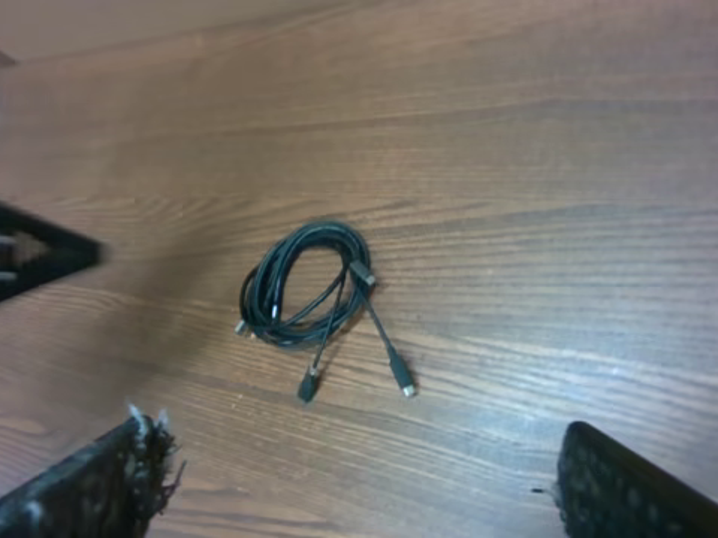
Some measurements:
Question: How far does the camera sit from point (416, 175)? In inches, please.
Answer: 18.2 inches

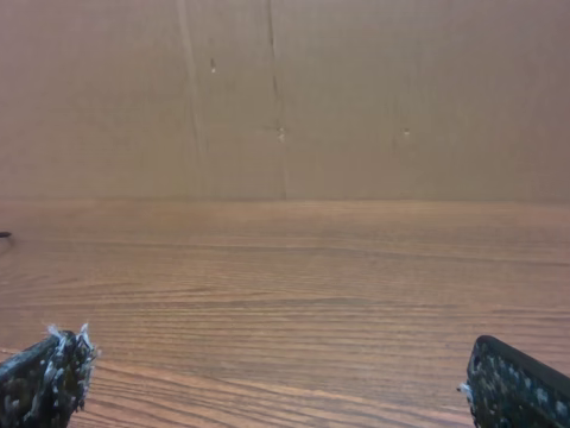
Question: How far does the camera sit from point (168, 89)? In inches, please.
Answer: 25.0 inches

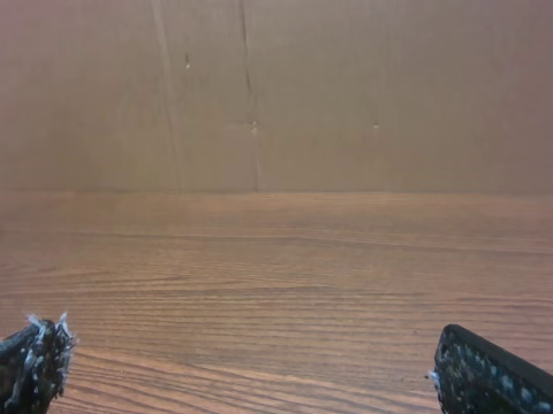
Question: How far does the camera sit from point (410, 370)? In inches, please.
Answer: 12.1 inches

